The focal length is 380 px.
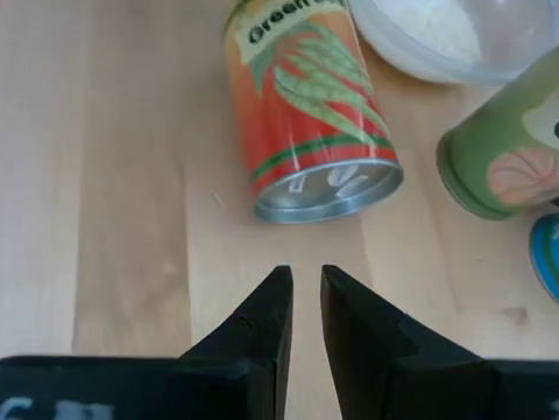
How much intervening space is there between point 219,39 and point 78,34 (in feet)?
0.254

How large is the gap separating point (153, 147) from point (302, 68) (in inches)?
3.32

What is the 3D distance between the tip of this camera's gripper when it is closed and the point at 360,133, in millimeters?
71

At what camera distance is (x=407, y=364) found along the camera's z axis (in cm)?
5.6

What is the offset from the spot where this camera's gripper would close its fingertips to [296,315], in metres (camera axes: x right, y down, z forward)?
(0.001, 0.030, 0.069)

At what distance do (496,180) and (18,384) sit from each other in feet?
0.747

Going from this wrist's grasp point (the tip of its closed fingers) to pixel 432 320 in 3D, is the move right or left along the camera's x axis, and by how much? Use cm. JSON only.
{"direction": "right", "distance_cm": 7.3}

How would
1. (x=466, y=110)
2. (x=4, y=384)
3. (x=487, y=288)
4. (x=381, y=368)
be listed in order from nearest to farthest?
(x=4, y=384), (x=381, y=368), (x=487, y=288), (x=466, y=110)

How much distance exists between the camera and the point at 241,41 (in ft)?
0.557

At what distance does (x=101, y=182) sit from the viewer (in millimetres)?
175

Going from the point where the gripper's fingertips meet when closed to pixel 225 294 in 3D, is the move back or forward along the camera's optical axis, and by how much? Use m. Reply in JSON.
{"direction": "forward", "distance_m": 0.063}

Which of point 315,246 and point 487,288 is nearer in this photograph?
point 315,246

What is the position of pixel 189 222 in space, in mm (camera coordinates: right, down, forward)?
(-44, 6, 180)

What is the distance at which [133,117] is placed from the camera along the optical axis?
0.629 ft

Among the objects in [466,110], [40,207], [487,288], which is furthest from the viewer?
[466,110]

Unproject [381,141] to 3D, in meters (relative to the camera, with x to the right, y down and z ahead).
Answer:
(0.042, -0.028, 0.159)

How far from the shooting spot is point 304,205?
0.185 meters

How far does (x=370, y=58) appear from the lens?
253 mm

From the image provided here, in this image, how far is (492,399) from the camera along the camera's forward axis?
0.037 meters

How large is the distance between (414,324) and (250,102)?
4.82 inches

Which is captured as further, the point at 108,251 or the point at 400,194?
the point at 400,194

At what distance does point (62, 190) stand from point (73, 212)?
1.2 cm

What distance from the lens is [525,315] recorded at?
0.215m

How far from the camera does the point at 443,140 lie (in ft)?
0.797

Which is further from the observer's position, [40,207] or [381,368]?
[40,207]

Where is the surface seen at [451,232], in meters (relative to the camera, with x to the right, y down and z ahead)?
(0.100, 0.013, 0.222)

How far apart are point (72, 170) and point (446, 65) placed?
21.0cm
